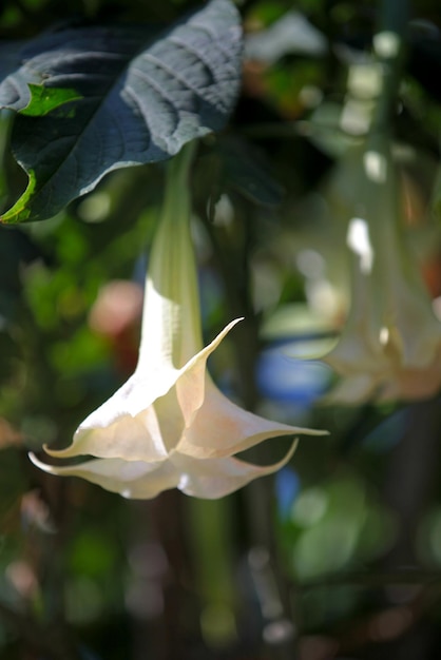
Tell me how far into the scene the flower petal at (120, 476) sits, measured from the camera. (Unit: centimeters) Just the number.

93.4

Judging from the image, how far is the pale green flower tube at (170, 389) from the flower petal at (120, 476)? (Unit: centimeters) Just the number.

7.0

